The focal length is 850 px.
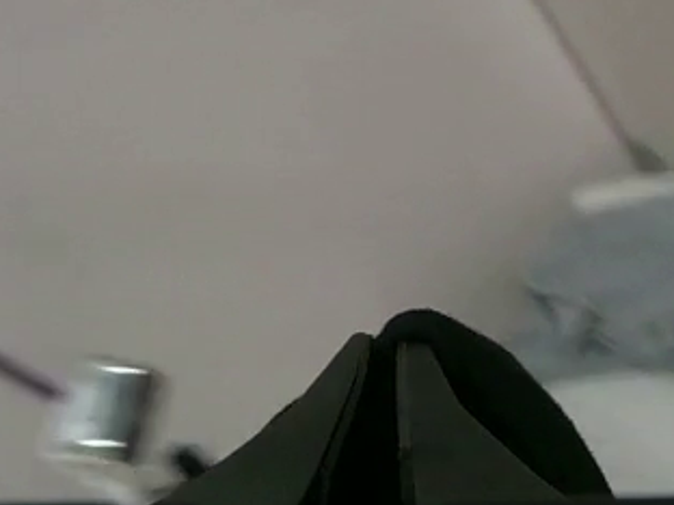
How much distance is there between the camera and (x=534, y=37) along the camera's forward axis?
2.705 ft

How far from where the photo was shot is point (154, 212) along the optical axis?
702 mm

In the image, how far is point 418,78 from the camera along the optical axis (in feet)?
2.554

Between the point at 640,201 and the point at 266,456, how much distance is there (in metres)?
0.703

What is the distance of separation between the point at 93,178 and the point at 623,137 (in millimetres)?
540

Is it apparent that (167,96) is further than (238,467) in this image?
Yes

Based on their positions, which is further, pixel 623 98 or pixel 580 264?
pixel 623 98

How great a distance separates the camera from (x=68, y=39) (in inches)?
25.58

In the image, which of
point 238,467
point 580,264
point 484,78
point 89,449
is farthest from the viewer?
point 484,78

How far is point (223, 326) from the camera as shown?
2.446 feet

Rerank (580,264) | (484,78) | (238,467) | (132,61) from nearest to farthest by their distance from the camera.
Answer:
(238,467) < (132,61) < (580,264) < (484,78)

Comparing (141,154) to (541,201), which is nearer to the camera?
(141,154)

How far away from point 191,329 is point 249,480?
659 mm

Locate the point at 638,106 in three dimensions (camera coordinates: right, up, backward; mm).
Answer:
(300, 145, -819)

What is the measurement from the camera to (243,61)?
27.86 inches

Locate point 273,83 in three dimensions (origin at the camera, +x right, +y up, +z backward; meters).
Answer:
(-0.052, 0.143, -0.723)

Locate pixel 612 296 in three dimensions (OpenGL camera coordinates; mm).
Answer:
(226, -36, -680)

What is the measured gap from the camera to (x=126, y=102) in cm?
67.6

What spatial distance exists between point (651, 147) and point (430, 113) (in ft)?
0.814

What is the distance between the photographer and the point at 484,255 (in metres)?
0.846

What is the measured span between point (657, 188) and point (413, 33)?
0.860 feet

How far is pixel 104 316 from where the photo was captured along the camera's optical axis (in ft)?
2.301

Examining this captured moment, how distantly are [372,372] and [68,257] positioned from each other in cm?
59.1
